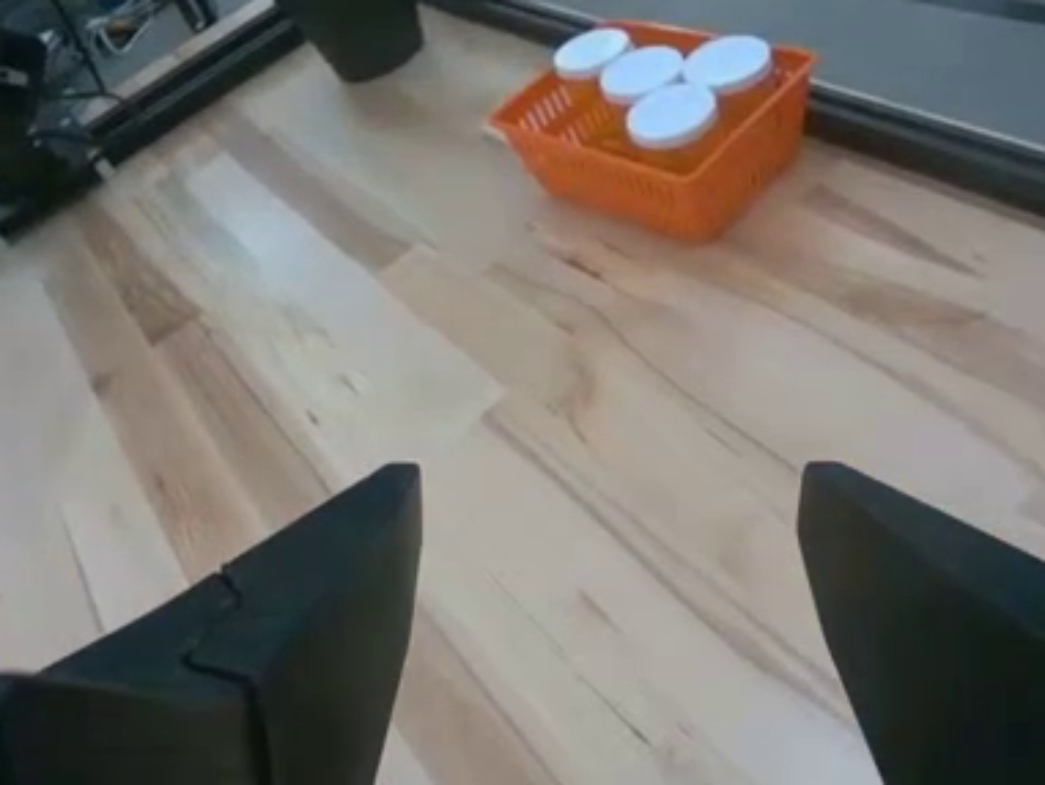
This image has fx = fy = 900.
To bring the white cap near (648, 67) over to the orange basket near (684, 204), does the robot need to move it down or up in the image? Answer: down
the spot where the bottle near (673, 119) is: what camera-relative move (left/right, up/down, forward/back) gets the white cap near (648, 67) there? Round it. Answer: right 1 cm; down 4 cm; back 4 cm
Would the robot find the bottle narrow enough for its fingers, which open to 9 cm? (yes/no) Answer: yes
